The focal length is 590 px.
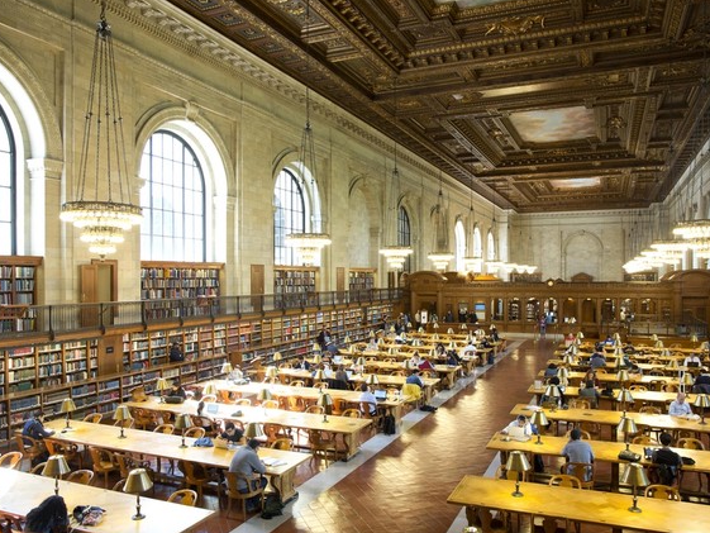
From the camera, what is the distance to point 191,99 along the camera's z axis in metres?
15.6

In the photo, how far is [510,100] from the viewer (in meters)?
19.2

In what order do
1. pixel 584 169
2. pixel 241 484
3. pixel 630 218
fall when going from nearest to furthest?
pixel 241 484 → pixel 584 169 → pixel 630 218

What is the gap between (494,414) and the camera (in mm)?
12530

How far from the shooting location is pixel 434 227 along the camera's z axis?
3493 cm

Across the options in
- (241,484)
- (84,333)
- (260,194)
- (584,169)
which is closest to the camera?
(241,484)

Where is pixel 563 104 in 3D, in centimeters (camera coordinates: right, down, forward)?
(683, -527, 1907)

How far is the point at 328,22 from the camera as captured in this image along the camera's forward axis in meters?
13.8

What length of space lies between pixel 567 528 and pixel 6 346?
9.05 metres

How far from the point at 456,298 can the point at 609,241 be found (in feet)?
75.3

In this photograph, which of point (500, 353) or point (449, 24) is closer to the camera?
point (449, 24)

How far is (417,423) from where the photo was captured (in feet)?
38.9

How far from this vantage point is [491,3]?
13.5m

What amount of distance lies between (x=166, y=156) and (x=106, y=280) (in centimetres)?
432

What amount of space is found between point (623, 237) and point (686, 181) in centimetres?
1433

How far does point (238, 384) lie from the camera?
40.6 feet

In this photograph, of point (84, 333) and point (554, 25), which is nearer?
point (84, 333)

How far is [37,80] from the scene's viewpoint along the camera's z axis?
459 inches

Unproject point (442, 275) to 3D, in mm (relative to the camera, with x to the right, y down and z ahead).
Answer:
(4399, 458, 29180)

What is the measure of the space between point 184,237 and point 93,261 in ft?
13.1

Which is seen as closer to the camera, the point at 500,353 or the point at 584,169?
the point at 500,353

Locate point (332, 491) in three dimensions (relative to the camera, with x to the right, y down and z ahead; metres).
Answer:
(-0.31, 3.16, 8.13)

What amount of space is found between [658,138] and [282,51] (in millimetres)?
16789
